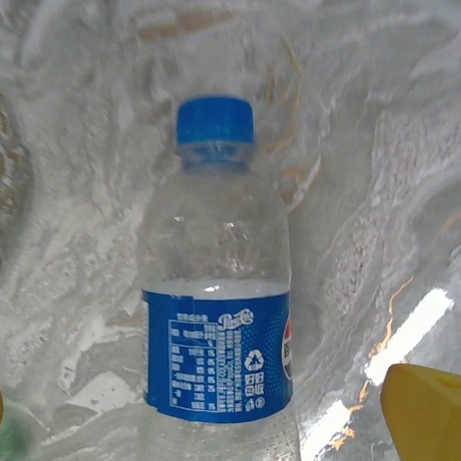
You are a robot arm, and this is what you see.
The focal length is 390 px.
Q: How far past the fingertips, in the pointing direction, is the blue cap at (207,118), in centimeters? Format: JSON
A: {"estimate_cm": 7.7}
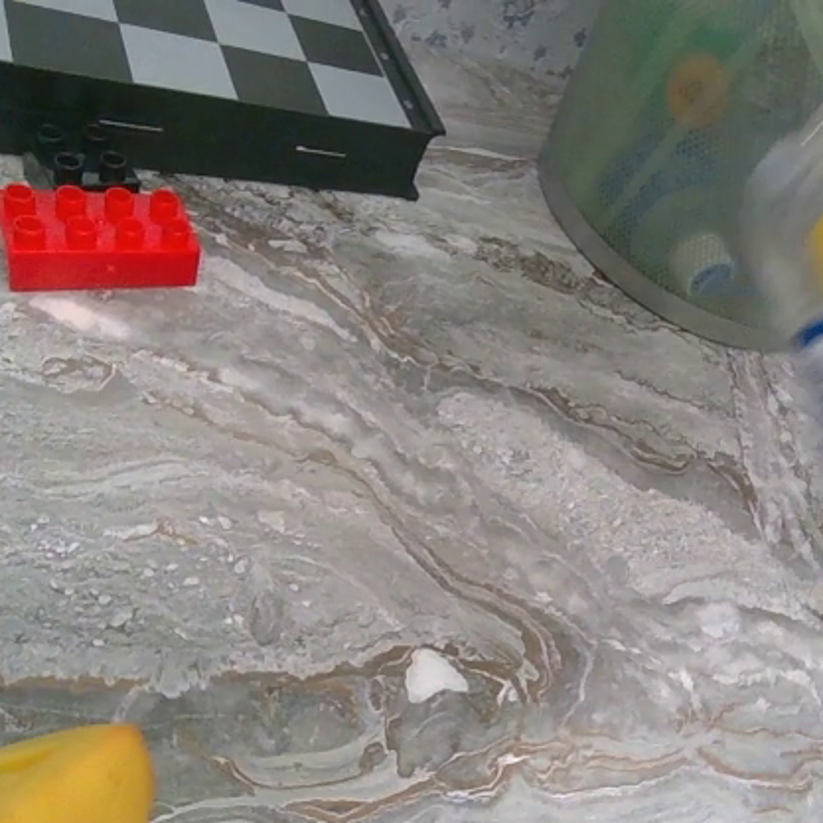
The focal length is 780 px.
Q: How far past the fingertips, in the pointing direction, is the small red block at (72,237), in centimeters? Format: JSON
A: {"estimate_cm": 20.8}
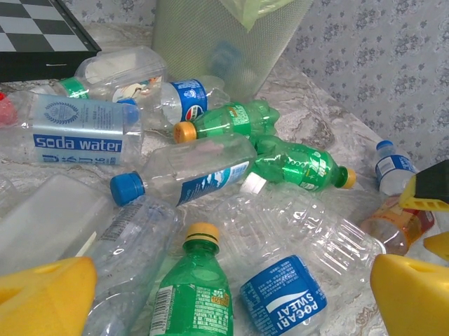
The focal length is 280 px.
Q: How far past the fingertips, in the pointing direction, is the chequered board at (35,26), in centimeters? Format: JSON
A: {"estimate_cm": 33.3}
